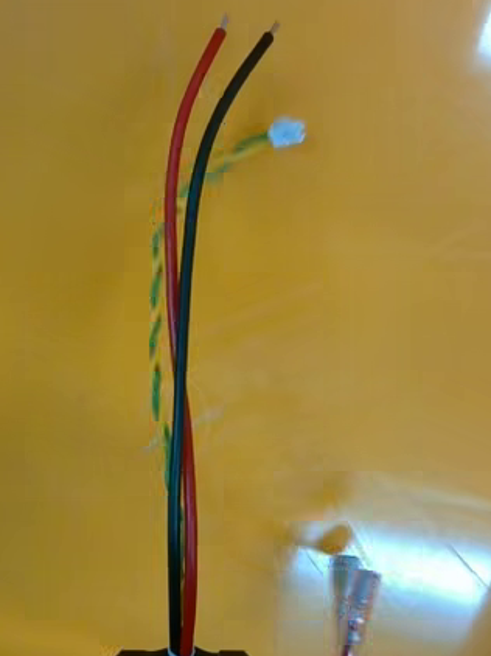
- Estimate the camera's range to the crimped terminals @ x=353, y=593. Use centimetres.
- 17.3 cm
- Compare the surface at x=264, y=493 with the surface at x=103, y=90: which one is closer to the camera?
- the surface at x=103, y=90
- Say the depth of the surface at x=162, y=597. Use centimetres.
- 17.1 cm
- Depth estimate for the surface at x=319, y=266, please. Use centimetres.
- 13.7 cm
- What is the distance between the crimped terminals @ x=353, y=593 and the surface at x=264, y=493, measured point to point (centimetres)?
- 4.4 cm
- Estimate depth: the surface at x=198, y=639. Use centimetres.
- 17.7 cm
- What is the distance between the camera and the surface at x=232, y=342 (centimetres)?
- 14.3 cm
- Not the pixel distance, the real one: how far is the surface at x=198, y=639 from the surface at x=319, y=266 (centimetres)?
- 11.8 cm
